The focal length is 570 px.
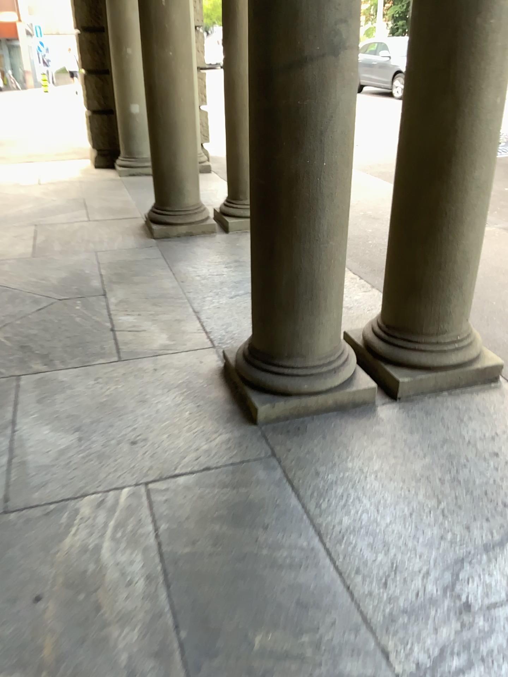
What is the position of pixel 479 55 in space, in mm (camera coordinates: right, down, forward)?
(849, -1036, 2127)

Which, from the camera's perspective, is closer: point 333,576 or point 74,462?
point 333,576

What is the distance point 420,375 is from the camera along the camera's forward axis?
2637 mm

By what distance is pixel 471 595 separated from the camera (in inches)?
65.9

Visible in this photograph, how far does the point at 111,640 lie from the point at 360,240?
12.2ft

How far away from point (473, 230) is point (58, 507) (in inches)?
78.0

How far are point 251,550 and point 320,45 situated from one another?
1683mm

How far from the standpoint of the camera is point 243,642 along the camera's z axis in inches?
60.2

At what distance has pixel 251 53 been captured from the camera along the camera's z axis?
2041mm

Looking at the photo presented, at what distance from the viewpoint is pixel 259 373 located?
247 cm

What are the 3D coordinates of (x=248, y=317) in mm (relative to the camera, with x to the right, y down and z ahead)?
(-25, -81, 3342)

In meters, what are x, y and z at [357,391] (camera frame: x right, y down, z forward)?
(0.47, 0.27, 2.56)

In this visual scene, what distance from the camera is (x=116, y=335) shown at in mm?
3225

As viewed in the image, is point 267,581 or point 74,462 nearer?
point 267,581

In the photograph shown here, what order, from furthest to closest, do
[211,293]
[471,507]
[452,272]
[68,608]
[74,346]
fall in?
1. [211,293]
2. [74,346]
3. [452,272]
4. [471,507]
5. [68,608]

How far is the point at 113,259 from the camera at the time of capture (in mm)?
4453

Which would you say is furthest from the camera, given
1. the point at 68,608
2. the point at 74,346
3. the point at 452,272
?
the point at 74,346

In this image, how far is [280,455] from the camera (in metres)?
2.26

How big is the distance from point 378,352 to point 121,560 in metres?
1.53

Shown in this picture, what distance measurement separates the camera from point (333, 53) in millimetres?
1932

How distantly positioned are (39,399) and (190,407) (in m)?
0.71

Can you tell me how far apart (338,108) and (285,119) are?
20cm

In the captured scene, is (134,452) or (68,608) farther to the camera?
(134,452)
